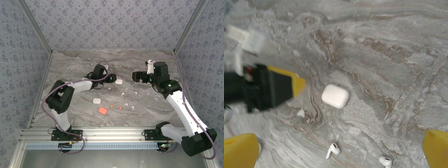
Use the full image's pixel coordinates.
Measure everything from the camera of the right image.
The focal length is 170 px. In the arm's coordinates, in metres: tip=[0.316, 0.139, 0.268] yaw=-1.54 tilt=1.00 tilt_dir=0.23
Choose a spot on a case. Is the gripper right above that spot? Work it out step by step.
Case: pixel (335, 95)
Where the gripper would land: (382, 162)
Error right in the image: about -0.079 m
Error up in the image: about 0.131 m
Image right, in the arm's axes = (cos(yaw), sin(yaw)) = (cos(-1.54), sin(-1.54)) = (0.031, -1.000)
Image up, in the arm's axes = (-sin(yaw), cos(yaw)) = (1.000, 0.031)
Move = error right * image right + error up * image up = -0.079 * (0.031, -1.000) + 0.131 * (1.000, 0.031) = (0.129, 0.083) m
Goal = tip + move = (0.316, 0.139) + (0.129, 0.083) = (0.445, 0.222) m
Length of the move = sqrt(0.129^2 + 0.083^2) = 0.153 m
Lined up (within 0.02 m)? 0.153 >= 0.02, so no
